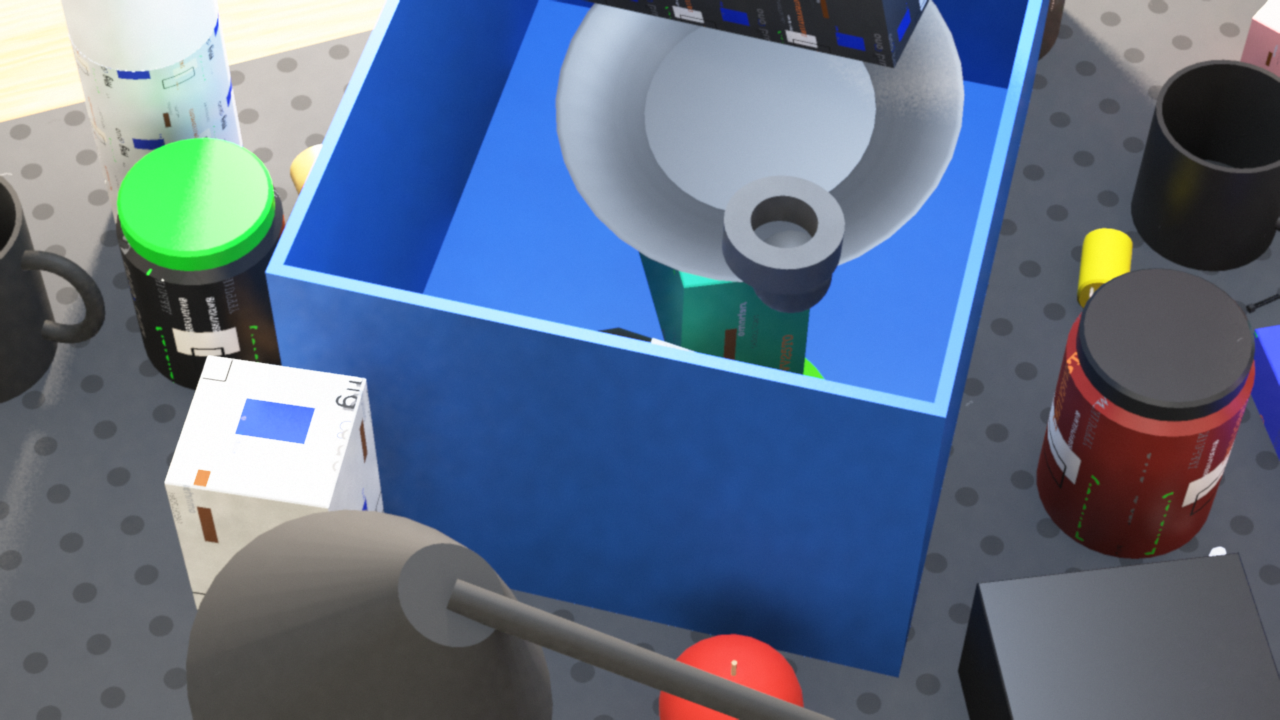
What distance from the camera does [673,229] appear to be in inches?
49.92

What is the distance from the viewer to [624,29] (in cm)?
131.6

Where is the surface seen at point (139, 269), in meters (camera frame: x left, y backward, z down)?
(0.248, -1.263, -0.045)

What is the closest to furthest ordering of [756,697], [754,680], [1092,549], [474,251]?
[756,697] < [754,680] < [1092,549] < [474,251]

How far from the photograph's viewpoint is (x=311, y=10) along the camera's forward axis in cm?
254.5

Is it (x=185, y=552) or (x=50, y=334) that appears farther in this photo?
(x=50, y=334)

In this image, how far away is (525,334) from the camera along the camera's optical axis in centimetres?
109.3

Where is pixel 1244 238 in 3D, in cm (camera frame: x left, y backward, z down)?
(-32.6, -137.2, -6.5)

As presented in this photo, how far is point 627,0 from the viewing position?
1.30m

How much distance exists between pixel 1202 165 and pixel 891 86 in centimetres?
17.4

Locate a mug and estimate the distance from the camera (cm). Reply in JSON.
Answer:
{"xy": [31, 302], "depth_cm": 130.4}

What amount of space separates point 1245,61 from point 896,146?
26.9 cm

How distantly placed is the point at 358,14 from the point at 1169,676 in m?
1.57

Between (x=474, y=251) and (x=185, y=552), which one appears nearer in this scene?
(x=185, y=552)

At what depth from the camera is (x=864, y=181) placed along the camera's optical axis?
127.3cm

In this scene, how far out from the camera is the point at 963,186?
4.667 feet

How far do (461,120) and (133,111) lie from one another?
18.1 cm

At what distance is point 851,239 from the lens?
4.109 ft
